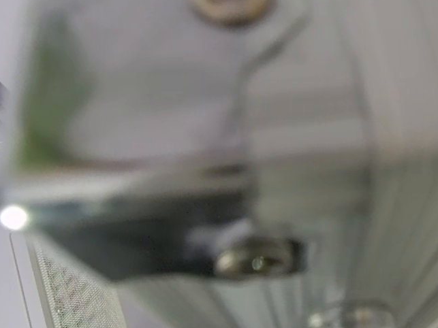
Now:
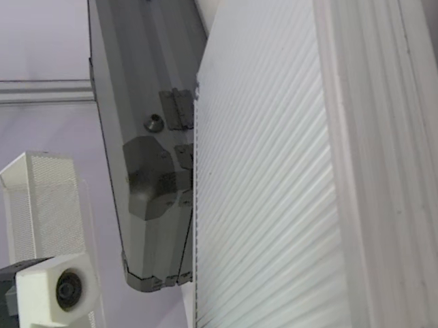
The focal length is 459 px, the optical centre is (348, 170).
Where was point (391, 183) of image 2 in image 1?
out of view
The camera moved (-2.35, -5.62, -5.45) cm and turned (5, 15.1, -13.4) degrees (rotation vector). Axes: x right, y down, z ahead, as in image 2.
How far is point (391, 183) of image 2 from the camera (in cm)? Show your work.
Same point in image 1: out of view, so can't triangulate
Estimated depth: about 11.0 cm
